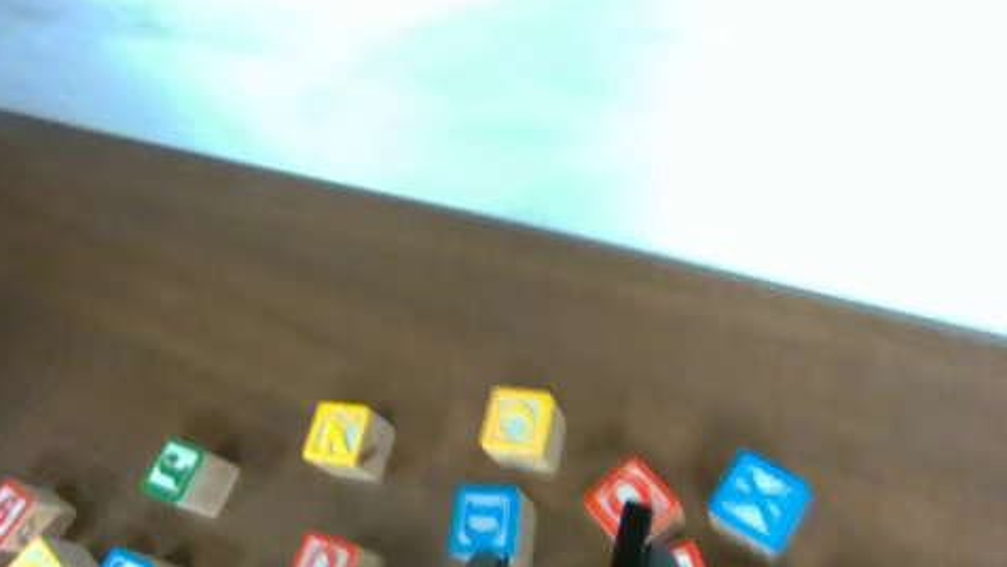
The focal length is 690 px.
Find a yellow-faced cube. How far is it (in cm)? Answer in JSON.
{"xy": [525, 424], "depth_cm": 31.9}
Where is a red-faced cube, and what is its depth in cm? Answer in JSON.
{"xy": [22, 513], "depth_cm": 37.3}
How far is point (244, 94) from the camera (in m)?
0.417
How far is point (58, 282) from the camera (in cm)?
50.5
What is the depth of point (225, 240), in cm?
47.7
